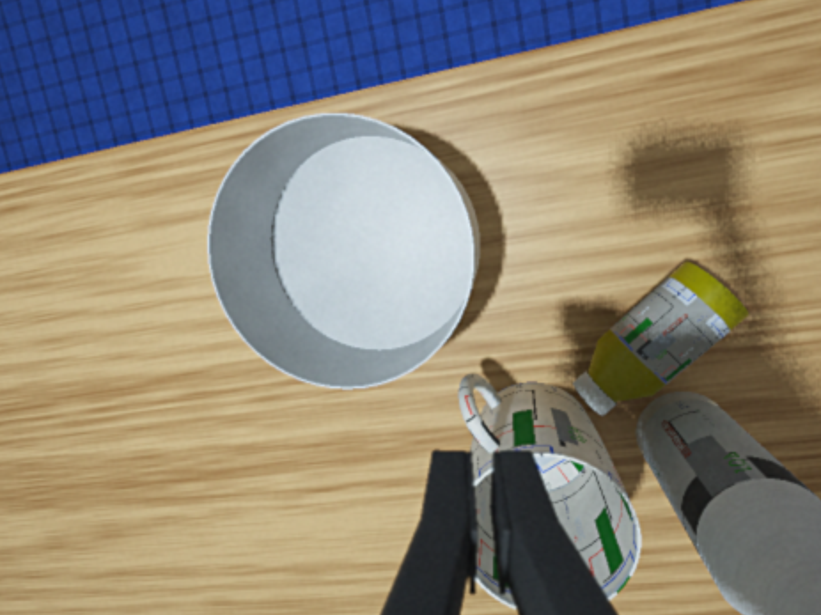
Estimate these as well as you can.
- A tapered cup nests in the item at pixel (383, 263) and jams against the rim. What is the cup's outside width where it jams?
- 6.5 inches
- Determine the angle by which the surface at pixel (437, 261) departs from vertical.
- 90°
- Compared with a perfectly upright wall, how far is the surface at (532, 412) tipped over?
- 2°
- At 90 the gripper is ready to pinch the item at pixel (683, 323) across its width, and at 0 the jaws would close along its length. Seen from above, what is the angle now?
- 47°
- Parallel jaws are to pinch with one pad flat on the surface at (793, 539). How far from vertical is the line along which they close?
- 62°
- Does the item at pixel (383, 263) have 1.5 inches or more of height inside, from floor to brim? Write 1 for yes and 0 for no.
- 1
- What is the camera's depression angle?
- 73°
